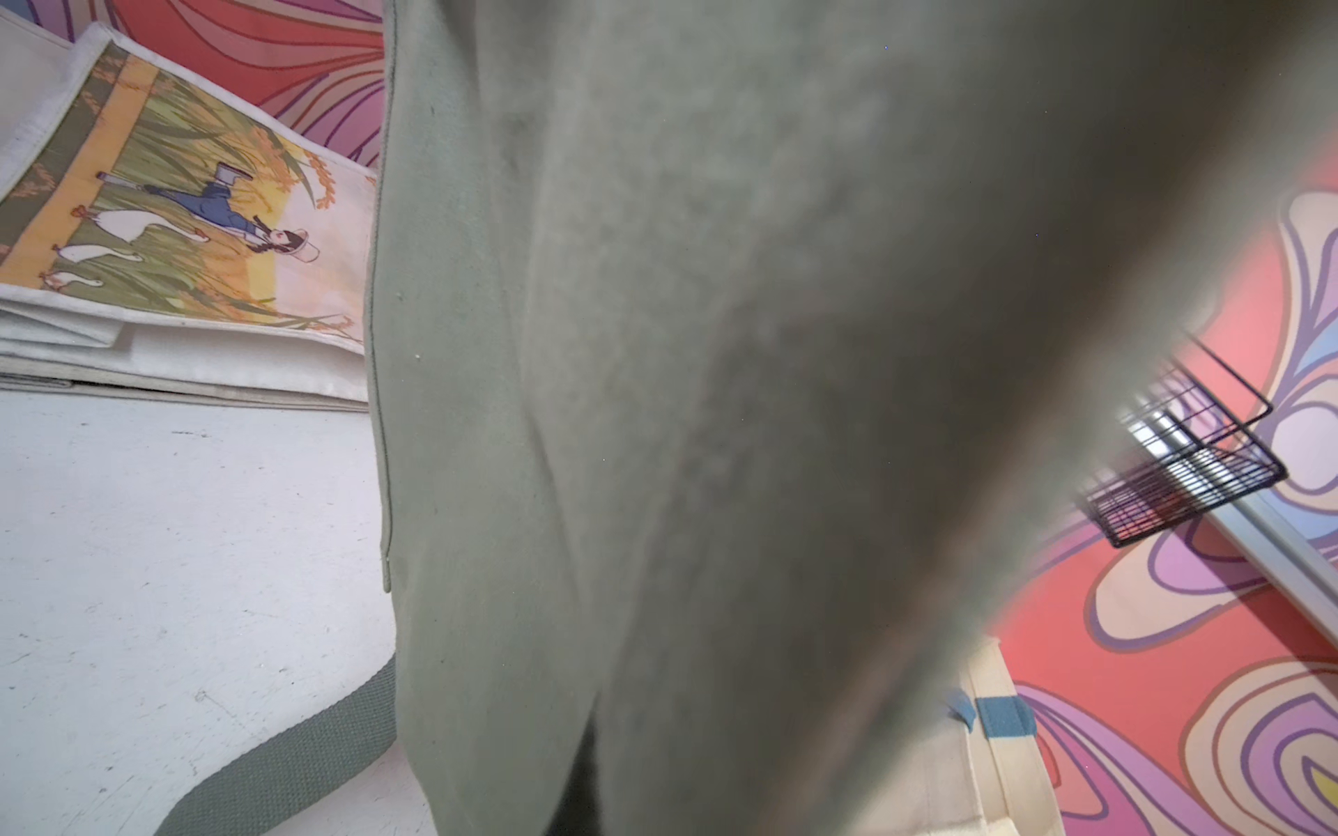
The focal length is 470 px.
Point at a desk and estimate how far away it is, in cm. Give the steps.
Position in the image: (182, 579)
Edges: (196, 405), (196, 784)
Span in the image = 784 - 405 = 379 px
Physical span ≈ 22.6 cm
Distance = focal length × physical span / span in the image = 470 × 22.6 / 379 = 28.0 cm
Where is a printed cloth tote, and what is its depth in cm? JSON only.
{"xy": [182, 217], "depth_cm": 36.9}
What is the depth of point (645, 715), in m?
0.064
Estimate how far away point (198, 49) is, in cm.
50.0
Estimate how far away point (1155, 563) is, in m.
0.429
